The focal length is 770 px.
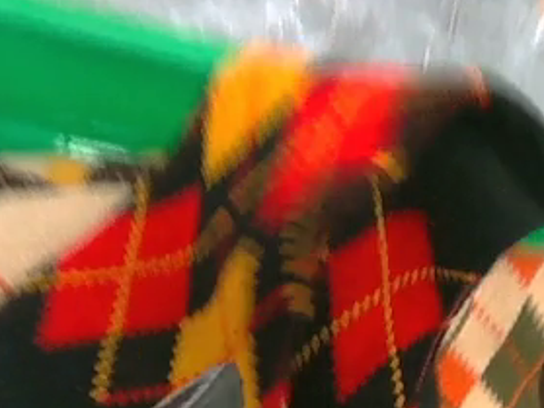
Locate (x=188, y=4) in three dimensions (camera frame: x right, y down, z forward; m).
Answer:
(-0.033, -0.082, 0.337)

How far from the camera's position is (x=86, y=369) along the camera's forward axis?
18.6 cm

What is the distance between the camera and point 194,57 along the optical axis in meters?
0.249

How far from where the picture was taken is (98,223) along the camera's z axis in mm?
214

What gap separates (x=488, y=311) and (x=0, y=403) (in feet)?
0.500

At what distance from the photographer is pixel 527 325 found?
248 millimetres

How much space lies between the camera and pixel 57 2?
0.814ft

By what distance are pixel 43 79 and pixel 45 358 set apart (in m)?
0.112

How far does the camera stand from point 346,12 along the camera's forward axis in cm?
35.3

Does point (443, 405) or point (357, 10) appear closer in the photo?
point (443, 405)

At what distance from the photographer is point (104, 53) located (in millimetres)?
251

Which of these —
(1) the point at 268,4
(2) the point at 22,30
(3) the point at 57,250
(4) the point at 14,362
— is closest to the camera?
(4) the point at 14,362

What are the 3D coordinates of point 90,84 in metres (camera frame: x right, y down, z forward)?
(-0.057, -0.038, 0.265)

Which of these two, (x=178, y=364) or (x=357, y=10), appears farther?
(x=357, y=10)

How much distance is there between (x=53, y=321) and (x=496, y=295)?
140mm

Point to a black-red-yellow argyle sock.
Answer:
(330, 256)

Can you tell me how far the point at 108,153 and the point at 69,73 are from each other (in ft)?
0.129

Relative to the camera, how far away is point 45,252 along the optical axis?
0.666ft
